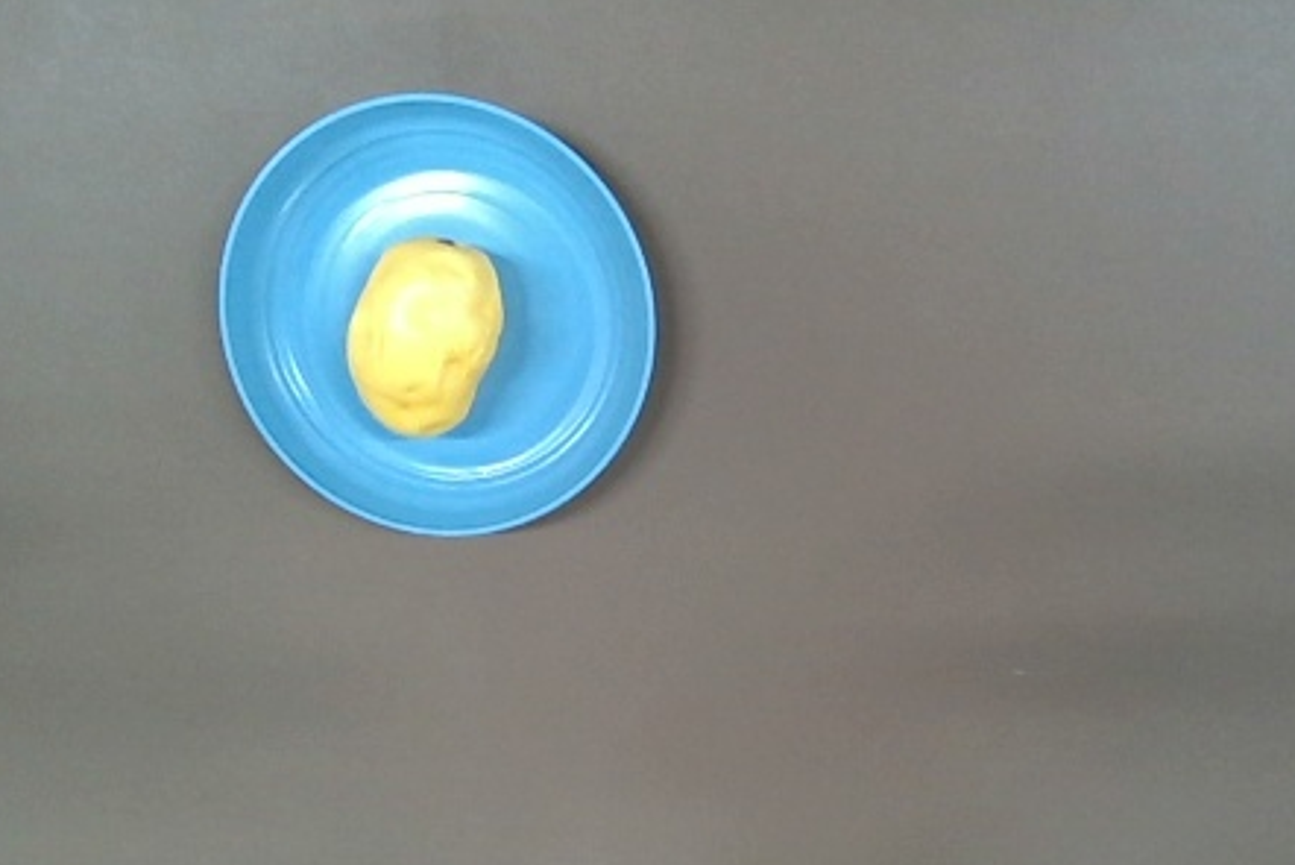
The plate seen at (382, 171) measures 203 millimeters across.
